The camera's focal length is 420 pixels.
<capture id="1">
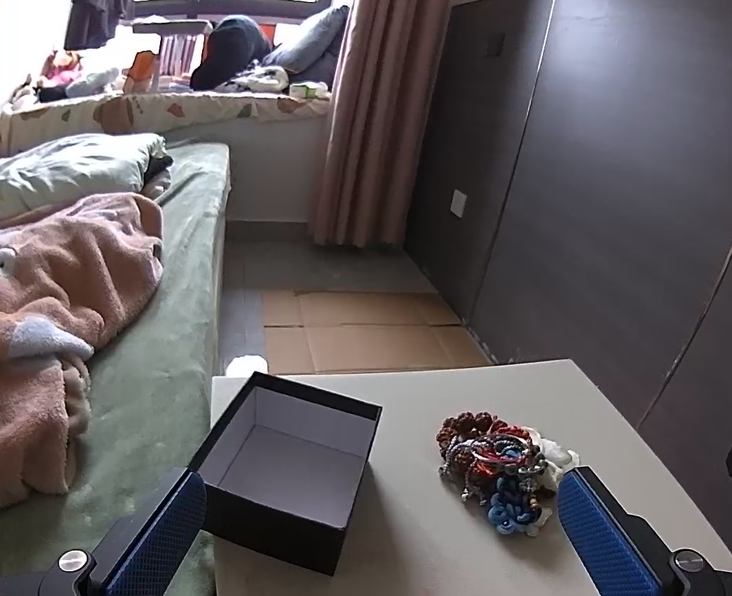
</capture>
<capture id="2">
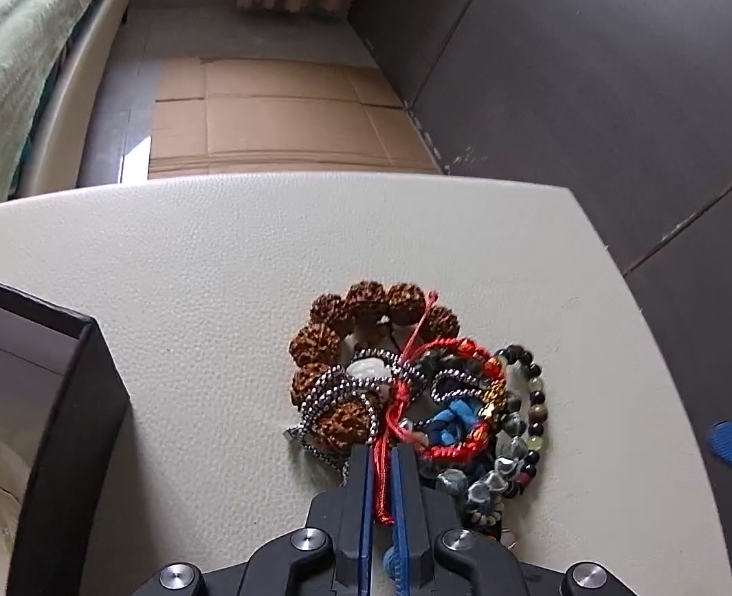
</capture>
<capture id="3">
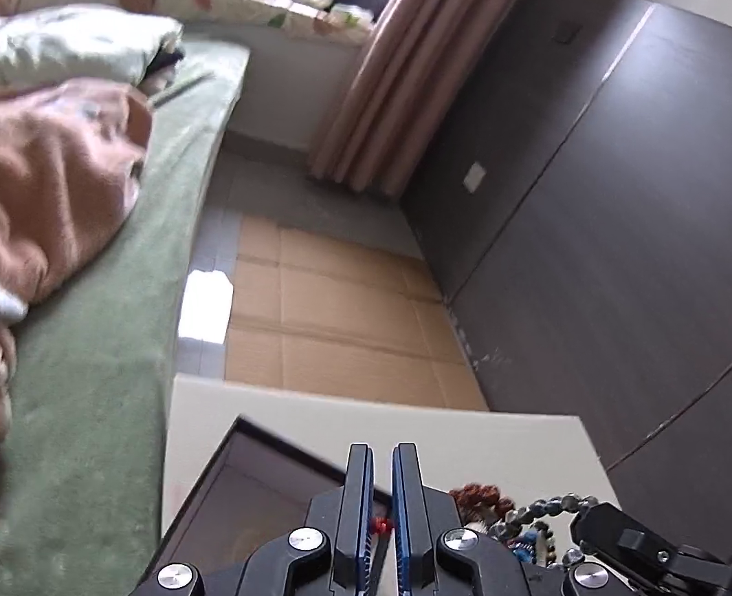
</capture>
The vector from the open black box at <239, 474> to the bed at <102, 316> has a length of 166 millimeters.
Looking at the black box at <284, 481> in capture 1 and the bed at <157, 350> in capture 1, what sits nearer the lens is the black box.
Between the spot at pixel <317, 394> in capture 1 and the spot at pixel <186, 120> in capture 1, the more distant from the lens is the spot at pixel <186, 120> in capture 1.
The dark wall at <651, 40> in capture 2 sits 464 millimeters from the camera.
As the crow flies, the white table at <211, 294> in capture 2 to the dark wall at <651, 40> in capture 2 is 723 millimeters.
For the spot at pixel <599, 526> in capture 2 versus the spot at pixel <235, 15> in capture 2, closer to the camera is the spot at pixel <599, 526> in capture 2.
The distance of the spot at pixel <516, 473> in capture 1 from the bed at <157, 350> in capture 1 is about 360 millimeters.
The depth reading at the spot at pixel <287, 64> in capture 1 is 1680 millimeters.
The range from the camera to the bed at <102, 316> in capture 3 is 285 millimeters.
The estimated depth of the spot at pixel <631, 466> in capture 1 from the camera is 340 millimeters.
